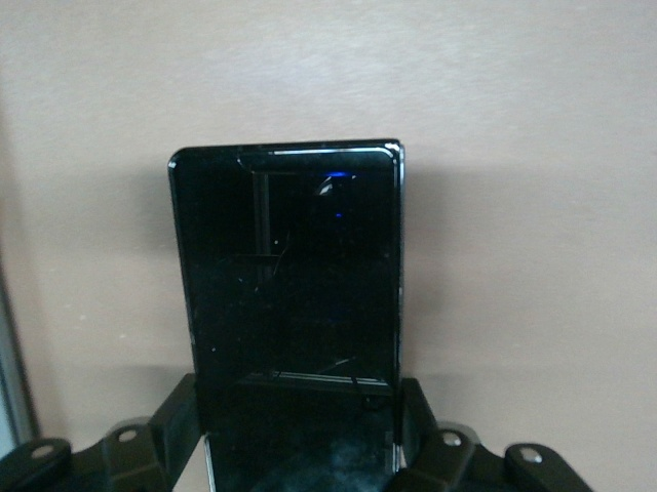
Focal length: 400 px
Pixel (198, 253) vs pixel (571, 476), which is nearer the lens?
Pixel (571, 476).

In this picture, how far from the camera is the black phone located at (288, 277)? No need to be exact.
About 13 cm.

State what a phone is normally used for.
A phone is normally used for making calls, sending messages and running apps.

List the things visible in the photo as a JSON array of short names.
["black phone", "black gripper fingers", "beige surface"]

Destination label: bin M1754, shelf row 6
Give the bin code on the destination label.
The bin code is M1754.

Estimate the distance between the camera and pixel (490, 375). No need to be exact.
About 15 cm.

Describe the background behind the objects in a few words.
A plain beige surface

Give the depth of pixel (301, 52) relative to the camera. No need to be exact.
About 12 cm.

